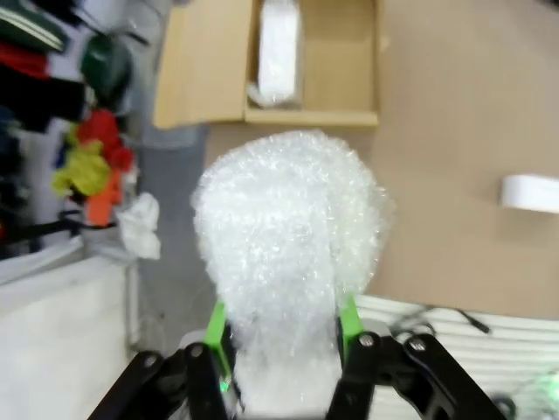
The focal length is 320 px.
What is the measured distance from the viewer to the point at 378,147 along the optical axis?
1.523 ft

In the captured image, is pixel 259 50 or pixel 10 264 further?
pixel 10 264

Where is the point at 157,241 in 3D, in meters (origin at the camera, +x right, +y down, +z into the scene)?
(-0.619, 0.131, 1.492)

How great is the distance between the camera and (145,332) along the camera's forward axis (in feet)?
5.32

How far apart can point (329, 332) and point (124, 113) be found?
5.398 feet

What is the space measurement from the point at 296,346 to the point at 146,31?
1875 millimetres

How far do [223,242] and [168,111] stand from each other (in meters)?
0.44

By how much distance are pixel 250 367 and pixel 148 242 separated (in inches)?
59.32

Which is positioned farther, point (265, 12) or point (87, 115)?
point (87, 115)

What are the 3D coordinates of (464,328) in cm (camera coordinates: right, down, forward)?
(39.5, 24.7, 58.2)

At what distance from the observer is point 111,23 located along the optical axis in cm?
150.3

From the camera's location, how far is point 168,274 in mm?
1546

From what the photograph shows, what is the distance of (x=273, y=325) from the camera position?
12.3 cm

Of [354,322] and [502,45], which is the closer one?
[354,322]

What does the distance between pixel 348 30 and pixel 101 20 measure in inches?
74.53

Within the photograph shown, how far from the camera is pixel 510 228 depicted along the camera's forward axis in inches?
16.89

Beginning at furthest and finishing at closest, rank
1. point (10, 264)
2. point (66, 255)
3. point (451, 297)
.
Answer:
point (66, 255), point (10, 264), point (451, 297)

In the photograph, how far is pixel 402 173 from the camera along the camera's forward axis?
0.46m

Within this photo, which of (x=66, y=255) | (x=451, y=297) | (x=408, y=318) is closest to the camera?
(x=451, y=297)

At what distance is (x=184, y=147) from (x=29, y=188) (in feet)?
4.46

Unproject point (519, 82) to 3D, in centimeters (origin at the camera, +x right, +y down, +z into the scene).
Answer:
(40.1, -22.3, 39.7)

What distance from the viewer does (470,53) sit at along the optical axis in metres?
0.41

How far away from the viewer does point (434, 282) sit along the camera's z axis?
465 mm
